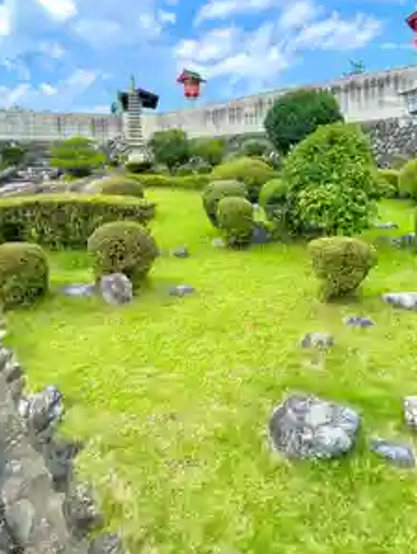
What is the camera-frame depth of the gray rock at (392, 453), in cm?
260.5
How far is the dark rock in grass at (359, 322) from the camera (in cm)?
448.8
